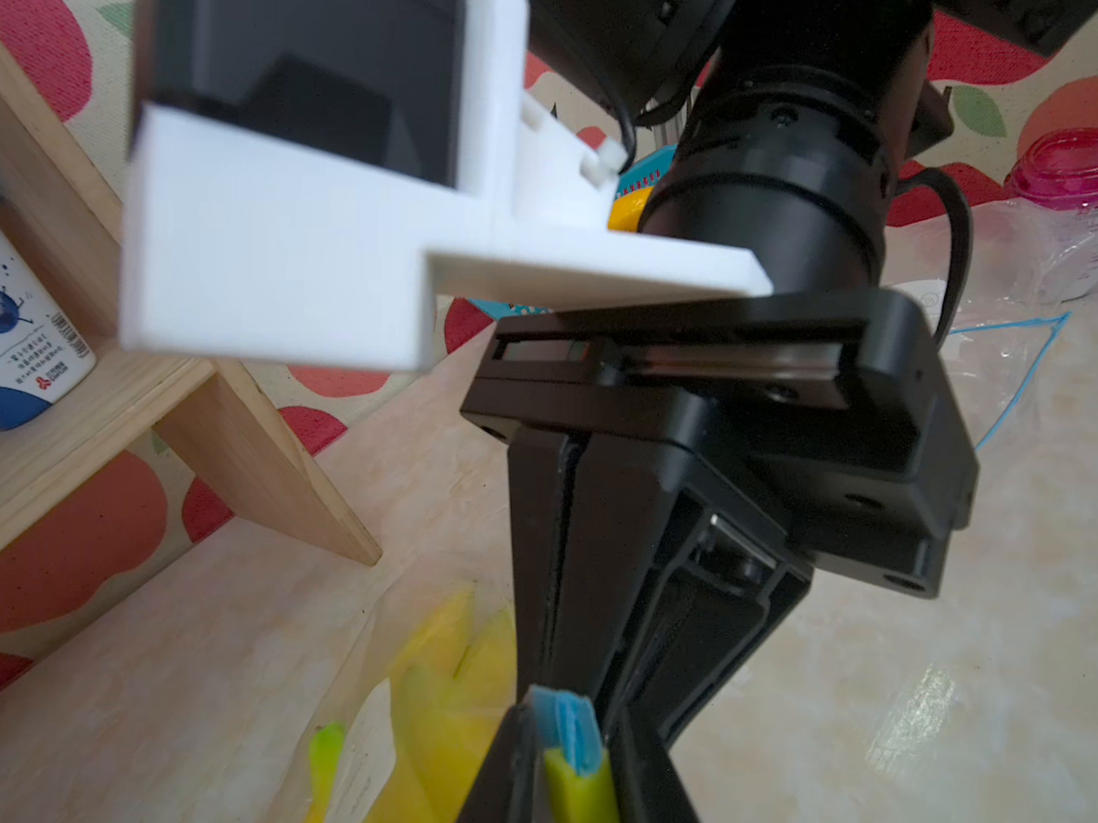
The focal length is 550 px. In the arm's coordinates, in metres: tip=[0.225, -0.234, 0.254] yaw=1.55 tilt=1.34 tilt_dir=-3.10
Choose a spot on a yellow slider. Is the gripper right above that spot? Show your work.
Yellow slider: pixel (581, 816)
Going straight down, the gripper lands: below the image
Gap right in the image: about 0.004 m
Gap up in the image: about -0.018 m (measured in the arm's xy plane; from this camera angle, the point appears above the landing spot)
Image right, in the arm's axes = (cos(yaw), sin(yaw)) = (cos(1.55), sin(1.55)) = (0.021, 1.000)
Image up, in the arm's axes = (-sin(yaw), cos(yaw)) = (-1.000, 0.021)
Move = gap right * image right + gap up * image up = 0.004 * (0.021, 1.000) + (-0.018) * (-1.000, 0.021) = (0.018, 0.004) m
Target = tip + move = (0.225, -0.234) + (0.018, 0.004) = (0.243, -0.230) m
Distance to move = sqrt(0.018^2 + 0.004^2) = 0.018 m
Lined up (within 0.02 m)? 0.018 < 0.02, so yes
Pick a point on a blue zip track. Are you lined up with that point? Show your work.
Blue zip track: pixel (573, 714)
Going straight down, the gripper lands: below the image
Gap right in the image: about 0.004 m
Gap up in the image: about -0.007 m (measured in the arm's xy plane; from this camera angle, the point appears above the landing spot)
Image right, in the arm's axes = (cos(yaw), sin(yaw)) = (cos(1.55), sin(1.55)) = (0.021, 1.000)
Image up, in the arm's axes = (-sin(yaw), cos(yaw)) = (-1.000, 0.021)
Move = gap right * image right + gap up * image up = 0.004 * (0.021, 1.000) + (-0.007) * (-1.000, 0.021) = (0.007, 0.004) m
Target = tip + move = (0.225, -0.234) + (0.007, 0.004) = (0.232, -0.230) m
Distance to move = sqrt(0.007^2 + 0.004^2) = 0.008 m
Lined up (within 0.02 m)? 0.008 < 0.02, so yes
